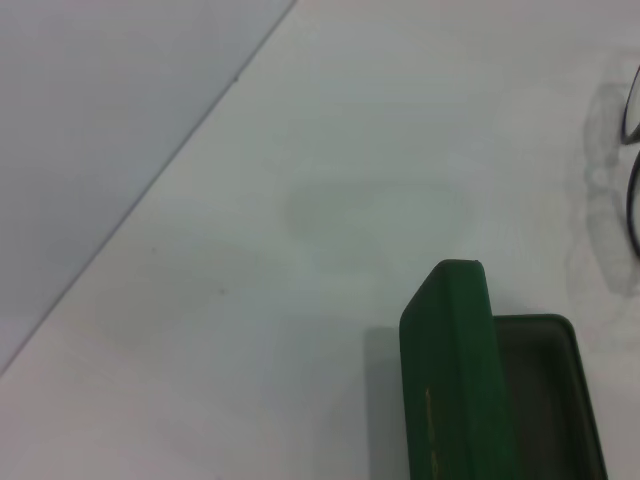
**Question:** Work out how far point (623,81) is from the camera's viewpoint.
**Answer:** 372 millimeters

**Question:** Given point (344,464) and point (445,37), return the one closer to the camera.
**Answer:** Point (344,464)

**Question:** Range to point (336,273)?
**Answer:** 325 millimeters

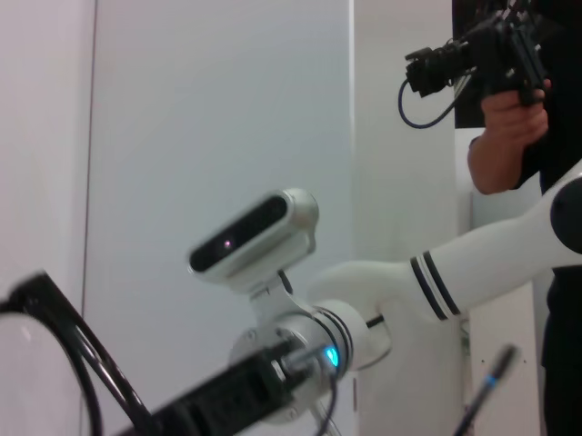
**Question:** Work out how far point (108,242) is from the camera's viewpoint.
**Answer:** 802 millimeters

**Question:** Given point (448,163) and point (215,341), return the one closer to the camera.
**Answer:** Point (215,341)

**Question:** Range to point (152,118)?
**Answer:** 827 millimeters

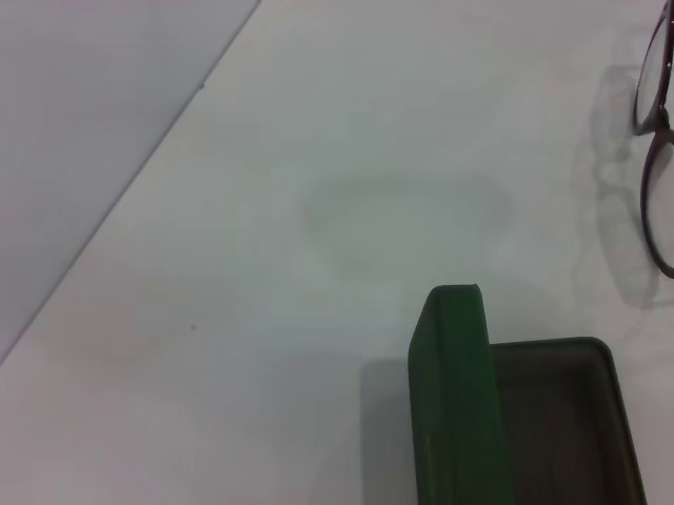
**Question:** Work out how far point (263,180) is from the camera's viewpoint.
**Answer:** 342 millimeters

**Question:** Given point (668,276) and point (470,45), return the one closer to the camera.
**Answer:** Point (668,276)

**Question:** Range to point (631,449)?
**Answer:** 254 millimeters

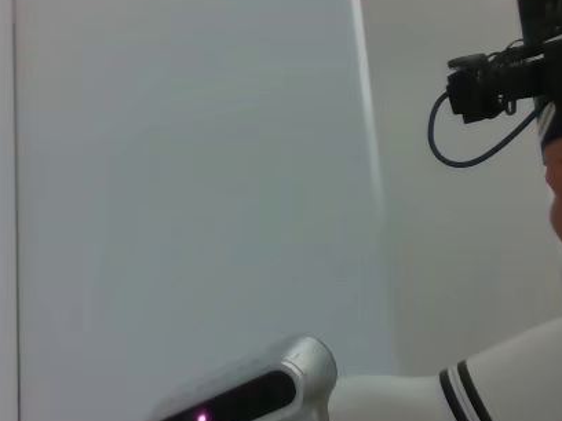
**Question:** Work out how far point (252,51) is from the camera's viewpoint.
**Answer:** 918 millimeters

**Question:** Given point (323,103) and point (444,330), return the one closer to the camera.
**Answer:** Point (323,103)

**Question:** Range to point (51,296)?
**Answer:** 871 millimeters

